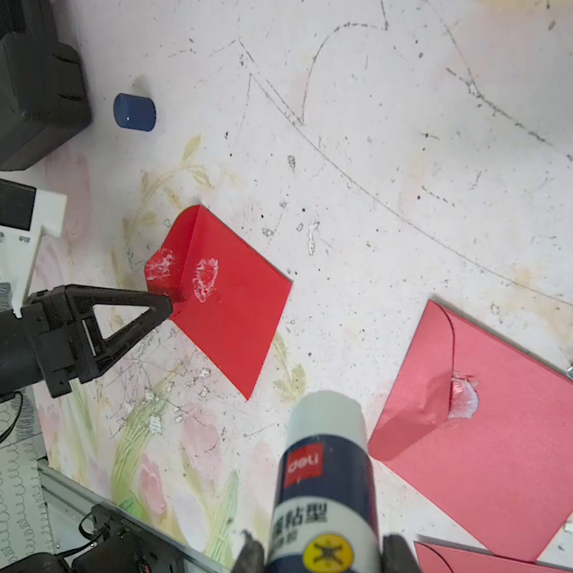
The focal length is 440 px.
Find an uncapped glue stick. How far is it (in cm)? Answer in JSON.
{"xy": [324, 473], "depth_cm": 9.7}
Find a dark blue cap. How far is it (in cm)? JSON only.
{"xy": [134, 111], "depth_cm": 35.7}
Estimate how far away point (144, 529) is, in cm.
53.0
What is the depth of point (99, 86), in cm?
41.4
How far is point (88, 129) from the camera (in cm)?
44.1
